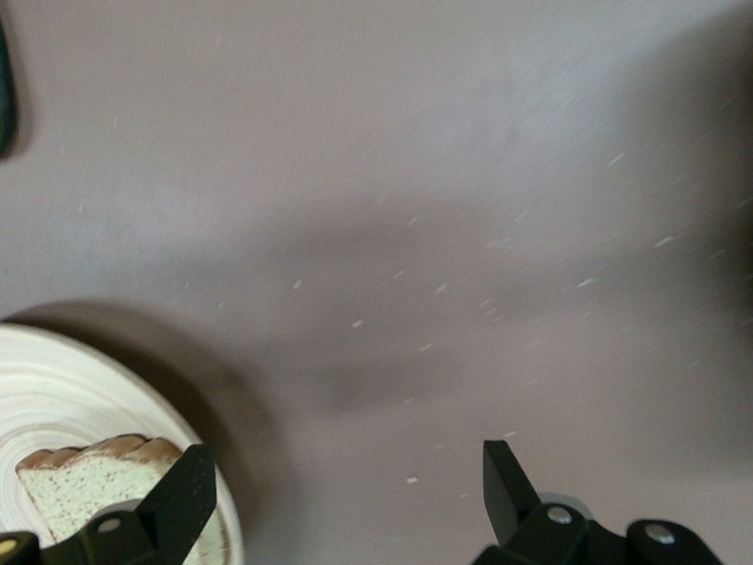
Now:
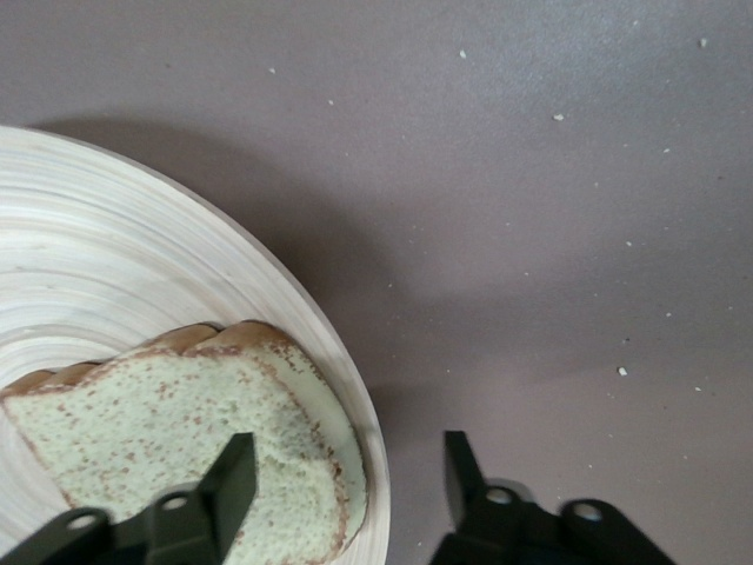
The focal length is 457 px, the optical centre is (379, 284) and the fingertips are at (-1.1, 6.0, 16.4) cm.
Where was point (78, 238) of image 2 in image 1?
[67, 381]
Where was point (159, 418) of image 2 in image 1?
[106, 492]
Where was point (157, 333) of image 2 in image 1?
[111, 435]
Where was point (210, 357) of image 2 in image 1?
[132, 462]
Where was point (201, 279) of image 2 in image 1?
[136, 411]
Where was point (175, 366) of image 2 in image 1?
[115, 464]
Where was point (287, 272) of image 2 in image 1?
[178, 418]
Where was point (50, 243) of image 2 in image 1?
[51, 381]
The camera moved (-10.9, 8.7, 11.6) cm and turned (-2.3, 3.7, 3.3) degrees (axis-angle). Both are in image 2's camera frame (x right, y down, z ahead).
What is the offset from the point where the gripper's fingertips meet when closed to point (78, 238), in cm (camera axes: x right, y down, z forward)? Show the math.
In image 1: (67, 381)
Lens distortion: small
With the camera's turn undone = (67, 381) rotated by (2.3, -3.7, -3.3) degrees = (31, 385)
Shift in y = 385 - 238 = 147 px
Pixels from centre = 385 - 284 = 101 px
Depth = (focal length * move down - pixels from centre * move ahead) / shift = (457 * 8.7 - 101 * 11.6) / 147 = (3975.9 - 1171.6) / 147 = 2804.3 / 147 = 19.1 cm
Right of the camera ~ -12.8 cm
Down from the camera ~ -2.0 cm
Offset = (right, down, depth) - fingertips = (-12.8, -2.0, 19.1) - (-1.1, 6.0, 16.4) = (-11.7, -8.0, 2.7) cm
Is that point where the fingertips would close? no
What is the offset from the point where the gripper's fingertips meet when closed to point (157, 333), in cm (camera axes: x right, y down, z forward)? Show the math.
In image 1: (111, 435)
Lens distortion: small
With the camera's turn undone = (111, 435) rotated by (2.3, -3.7, -3.3) degrees = (83, 437)
Shift in y = 437 - 333 = 104 px
Pixels from centre = 437 - 284 = 153 px
Depth = (focal length * move down - pixels from centre * move ahead) / shift = (457 * 8.7 - 153 * 11.6) / 104 = (3975.9 - 1774.8) / 104 = 2201.1 / 104 = 21.2 cm
Right of the camera = (x - centre x) * depth / focal length = (157 - 379) * 21.2 / 457 = -10.3 cm
Down from the camera = (y - centre y) * depth / focal length = (333 - 284) * 21.2 / 457 = 2.3 cm
Offset = (right, down, depth) - fingertips = (-10.3, 2.3, 21.2) - (-1.1, 6.0, 16.4) = (-9.2, -3.7, 4.8) cm
Is that point where the fingertips would close? no
